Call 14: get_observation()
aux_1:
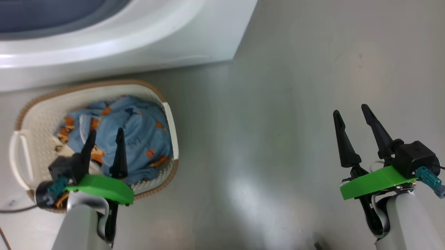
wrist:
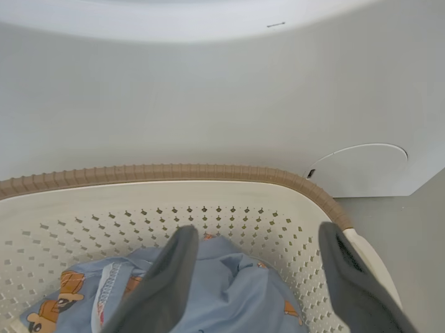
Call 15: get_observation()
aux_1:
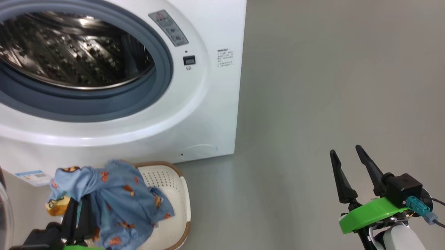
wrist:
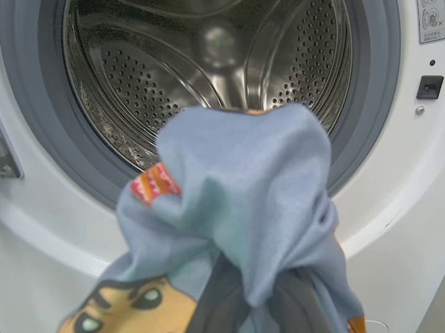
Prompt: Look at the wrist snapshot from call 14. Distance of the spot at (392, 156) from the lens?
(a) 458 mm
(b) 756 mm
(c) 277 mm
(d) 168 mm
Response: (c)

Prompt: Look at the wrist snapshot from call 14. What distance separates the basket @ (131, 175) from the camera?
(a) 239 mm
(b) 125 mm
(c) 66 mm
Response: (a)

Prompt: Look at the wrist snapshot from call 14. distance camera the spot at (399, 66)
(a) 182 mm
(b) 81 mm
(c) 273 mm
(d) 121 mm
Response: (a)

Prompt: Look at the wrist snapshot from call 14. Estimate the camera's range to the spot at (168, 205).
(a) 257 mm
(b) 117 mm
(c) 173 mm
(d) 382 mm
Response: (a)

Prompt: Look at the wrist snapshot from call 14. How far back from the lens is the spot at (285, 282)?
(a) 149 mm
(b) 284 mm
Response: (b)

